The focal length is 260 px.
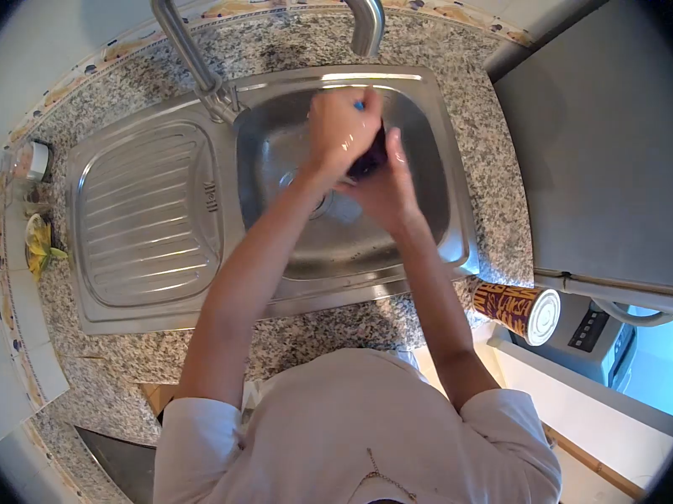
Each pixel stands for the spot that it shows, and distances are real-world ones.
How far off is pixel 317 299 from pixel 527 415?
14.05 inches

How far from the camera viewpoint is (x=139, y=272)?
37.8 cm

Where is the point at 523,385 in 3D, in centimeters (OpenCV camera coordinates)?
(112.8, 80.5, 108.1)

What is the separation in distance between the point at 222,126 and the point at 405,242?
0.359 m

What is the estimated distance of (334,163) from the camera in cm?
26.2

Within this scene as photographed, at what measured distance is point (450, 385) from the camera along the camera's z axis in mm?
285

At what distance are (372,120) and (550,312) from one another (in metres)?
0.380

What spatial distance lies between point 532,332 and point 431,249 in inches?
8.21

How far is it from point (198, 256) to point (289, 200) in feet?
0.816

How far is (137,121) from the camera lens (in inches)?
13.79

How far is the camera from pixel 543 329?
0.943ft

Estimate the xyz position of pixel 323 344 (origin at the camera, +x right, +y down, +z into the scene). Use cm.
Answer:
(-2.2, 15.6, 41.7)

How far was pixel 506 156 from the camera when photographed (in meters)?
0.455

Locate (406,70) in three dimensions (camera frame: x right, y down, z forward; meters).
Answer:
(0.146, -0.369, 0.416)

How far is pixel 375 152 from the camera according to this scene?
0.297 metres

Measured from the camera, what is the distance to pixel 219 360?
21.4 centimetres

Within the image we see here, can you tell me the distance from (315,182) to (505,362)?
5.336 feet

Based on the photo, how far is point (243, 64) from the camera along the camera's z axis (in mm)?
375
